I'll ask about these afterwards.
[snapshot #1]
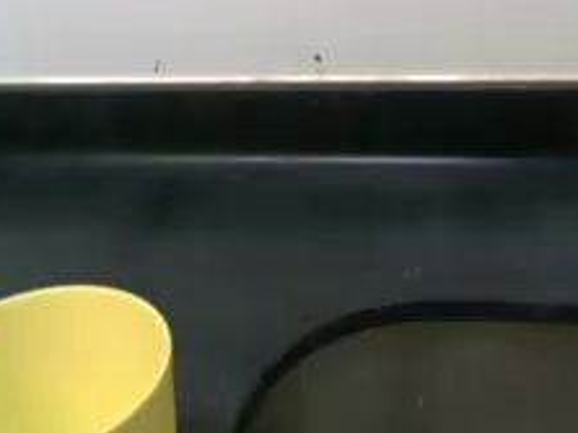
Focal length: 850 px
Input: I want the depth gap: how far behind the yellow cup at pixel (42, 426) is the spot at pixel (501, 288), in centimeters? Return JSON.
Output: {"estimate_cm": 9.4}
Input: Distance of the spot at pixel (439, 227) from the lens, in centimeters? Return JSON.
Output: {"estimate_cm": 42.0}
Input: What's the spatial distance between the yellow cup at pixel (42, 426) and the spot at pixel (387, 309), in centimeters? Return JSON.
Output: {"estimate_cm": 15.3}
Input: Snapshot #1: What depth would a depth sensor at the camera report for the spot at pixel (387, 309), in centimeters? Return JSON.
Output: {"estimate_cm": 36.9}
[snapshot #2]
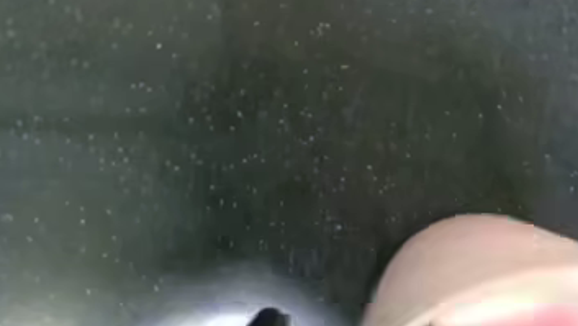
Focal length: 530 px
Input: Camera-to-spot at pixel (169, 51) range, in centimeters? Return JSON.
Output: {"estimate_cm": 13.5}
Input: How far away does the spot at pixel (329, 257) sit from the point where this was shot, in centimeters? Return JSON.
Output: {"estimate_cm": 14.6}
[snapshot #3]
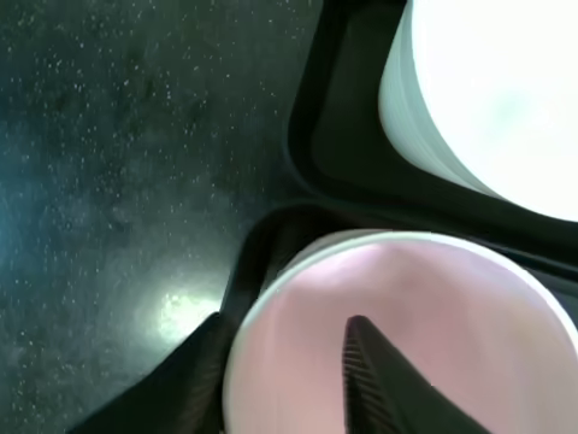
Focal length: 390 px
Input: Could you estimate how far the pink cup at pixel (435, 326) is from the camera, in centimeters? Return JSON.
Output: {"estimate_cm": 11.8}
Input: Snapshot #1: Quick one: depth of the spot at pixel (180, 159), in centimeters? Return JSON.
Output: {"estimate_cm": 51.2}
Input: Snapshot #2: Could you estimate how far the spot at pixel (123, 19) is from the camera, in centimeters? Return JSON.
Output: {"estimate_cm": 13.2}
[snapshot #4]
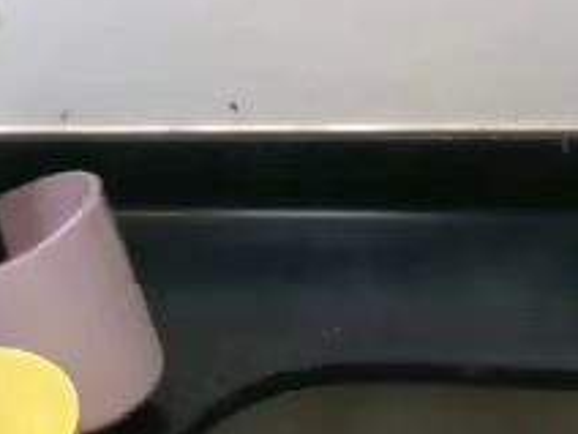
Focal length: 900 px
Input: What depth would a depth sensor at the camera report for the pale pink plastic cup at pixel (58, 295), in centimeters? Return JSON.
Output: {"estimate_cm": 30.4}
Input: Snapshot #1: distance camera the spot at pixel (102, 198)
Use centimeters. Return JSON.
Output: {"estimate_cm": 48.0}
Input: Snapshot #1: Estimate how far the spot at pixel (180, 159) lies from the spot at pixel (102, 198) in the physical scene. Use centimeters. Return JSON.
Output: {"estimate_cm": 5.5}
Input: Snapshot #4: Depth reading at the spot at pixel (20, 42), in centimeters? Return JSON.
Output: {"estimate_cm": 49.1}
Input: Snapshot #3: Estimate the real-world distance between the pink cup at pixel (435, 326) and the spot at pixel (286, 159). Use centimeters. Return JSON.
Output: {"estimate_cm": 8.8}
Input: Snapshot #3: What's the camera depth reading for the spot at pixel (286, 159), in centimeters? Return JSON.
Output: {"estimate_cm": 16.8}
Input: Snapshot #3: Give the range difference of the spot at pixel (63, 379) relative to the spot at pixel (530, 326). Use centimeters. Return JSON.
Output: {"estimate_cm": 8.3}
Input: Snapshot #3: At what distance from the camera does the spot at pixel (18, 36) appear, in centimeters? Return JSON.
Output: {"estimate_cm": 16.4}
